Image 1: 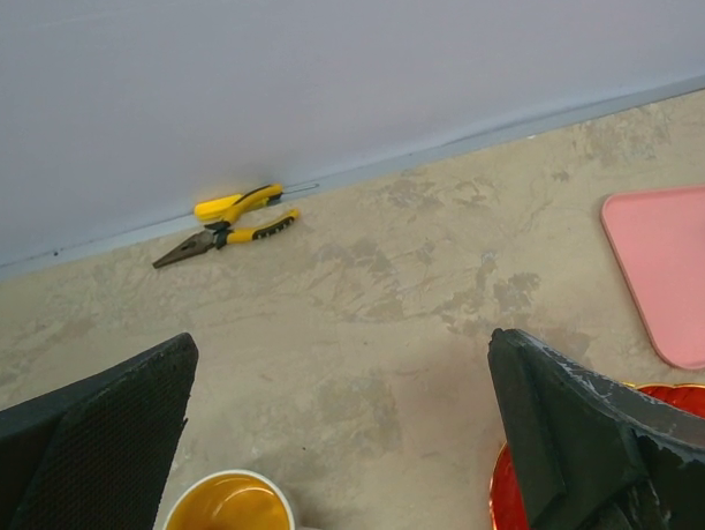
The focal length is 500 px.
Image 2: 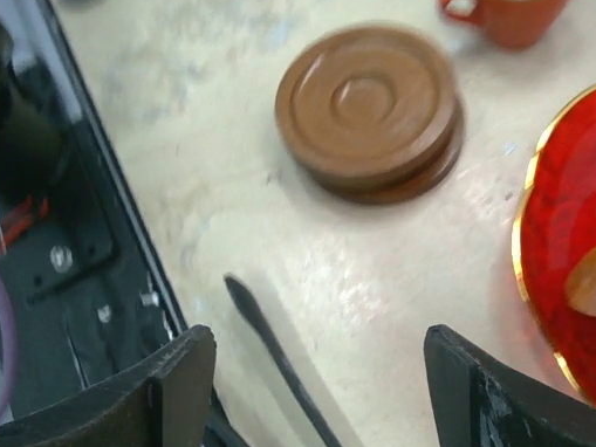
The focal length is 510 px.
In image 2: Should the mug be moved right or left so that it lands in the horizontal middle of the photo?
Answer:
Left.
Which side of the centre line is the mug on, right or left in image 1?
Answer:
Left.
